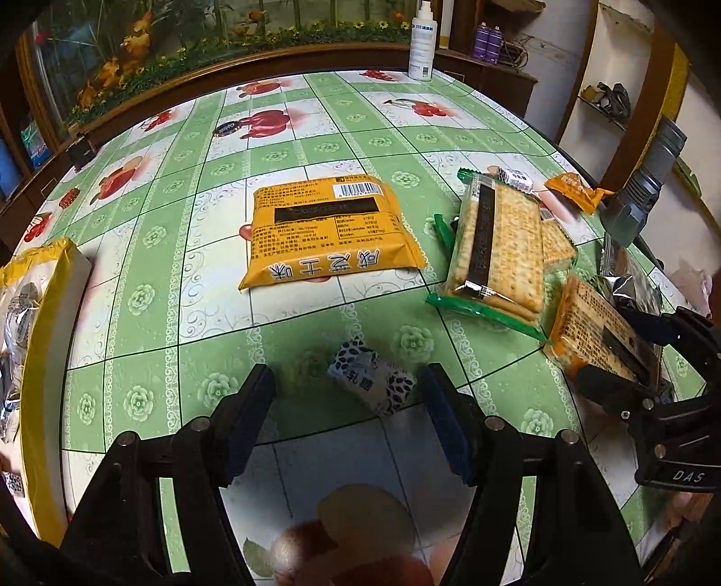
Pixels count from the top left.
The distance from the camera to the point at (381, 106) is 294 mm.
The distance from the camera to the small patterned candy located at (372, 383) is 107 mm.
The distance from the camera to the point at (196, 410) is 113 mm.
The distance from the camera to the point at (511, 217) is 128 mm.
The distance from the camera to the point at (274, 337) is 134 mm.
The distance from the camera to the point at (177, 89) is 707 mm.
